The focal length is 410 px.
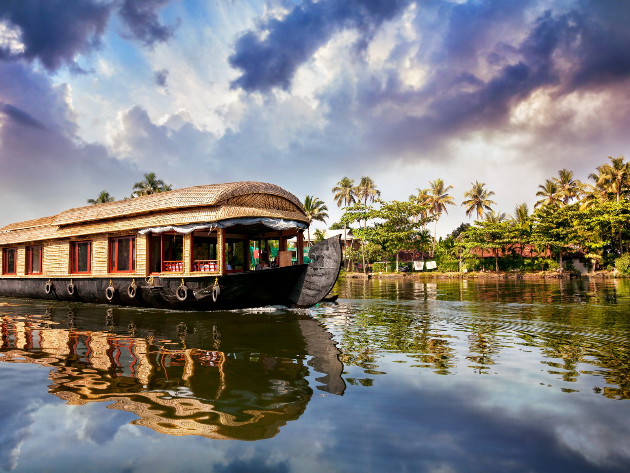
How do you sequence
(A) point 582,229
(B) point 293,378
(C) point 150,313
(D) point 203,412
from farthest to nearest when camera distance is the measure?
(A) point 582,229
(C) point 150,313
(B) point 293,378
(D) point 203,412

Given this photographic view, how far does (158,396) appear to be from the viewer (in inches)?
151

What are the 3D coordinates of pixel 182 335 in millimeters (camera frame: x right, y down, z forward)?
(-2394, 1783, 7287)

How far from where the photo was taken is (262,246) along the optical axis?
13.5 meters

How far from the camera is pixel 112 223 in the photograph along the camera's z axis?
12.1m

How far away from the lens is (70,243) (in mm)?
13471

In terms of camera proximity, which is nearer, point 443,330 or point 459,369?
point 459,369

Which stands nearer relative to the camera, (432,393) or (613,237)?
(432,393)

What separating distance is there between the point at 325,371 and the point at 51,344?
4.66m

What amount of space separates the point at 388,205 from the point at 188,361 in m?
34.4

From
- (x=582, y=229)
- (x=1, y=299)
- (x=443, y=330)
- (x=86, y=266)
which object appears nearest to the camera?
(x=443, y=330)

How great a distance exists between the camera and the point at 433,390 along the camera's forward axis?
162 inches

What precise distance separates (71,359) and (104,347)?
0.78 metres

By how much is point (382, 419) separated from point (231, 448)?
1.27 metres

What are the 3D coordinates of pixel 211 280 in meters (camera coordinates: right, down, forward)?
(-2.57, 1.08, 10.02)

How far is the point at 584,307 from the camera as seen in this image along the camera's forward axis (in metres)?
11.3

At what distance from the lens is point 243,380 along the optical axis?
14.4 feet

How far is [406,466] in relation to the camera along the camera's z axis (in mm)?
2720

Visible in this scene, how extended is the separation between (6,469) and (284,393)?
222 centimetres

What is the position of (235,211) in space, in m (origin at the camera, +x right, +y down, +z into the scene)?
(-1.99, -0.62, 10.13)

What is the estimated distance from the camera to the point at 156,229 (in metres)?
10.7

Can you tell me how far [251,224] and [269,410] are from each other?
802 cm
